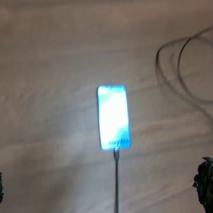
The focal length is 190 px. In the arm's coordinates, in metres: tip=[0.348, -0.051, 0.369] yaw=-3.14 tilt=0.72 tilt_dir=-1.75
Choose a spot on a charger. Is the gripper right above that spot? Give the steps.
Charger: pixel (116, 178)
Spot straight below the gripper: (69, 159)
Offset right in the image ≈ 0.115 m
Offset up in the image ≈ -0.043 m
Image right, in the arm's axes = (cos(yaw), sin(yaw)) = (cos(-3.14), sin(-3.14)) = (-1.000, -0.002)
Image up, in the arm's axes = (-sin(yaw), cos(yaw)) = (0.002, -1.000)
Move = offset right · image right + offset up · image up = 0.115 · (-1.000, -0.002) + (-0.043) · (0.002, -1.000) = (-0.115, 0.043) m
New position = tip + move = (0.348, -0.051) + (-0.115, 0.043) = (0.233, -0.008) m
Distance to move = √((-0.115)² + 0.043²) = 0.123 m
Lined up (within 0.02 m)? 0.123 ≥ 0.02, so no
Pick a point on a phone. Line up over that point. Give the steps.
Phone: pixel (114, 117)
Spot straight below the gripper: (69, 159)
Offset right in the image ≈ 0.109 m
Offset up in the image ≈ 0.104 m
Image right, in the arm's axes = (cos(yaw), sin(yaw)) = (cos(-3.14), sin(-3.14)) = (-1.000, -0.002)
Image up, in the arm's axes = (-sin(yaw), cos(yaw)) = (0.002, -1.000)
Move = offset right · image right + offset up · image up = 0.109 · (-1.000, -0.002) + 0.104 · (0.002, -1.000) = (-0.109, -0.104) m
New position = tip + move = (0.348, -0.051) + (-0.109, -0.104) = (0.239, -0.155) m
Distance to move = √((-0.109)² + (-0.104)²) = 0.151 m
Lined up before moving (within 0.02 m)? 0.151 ≥ 0.02, so no
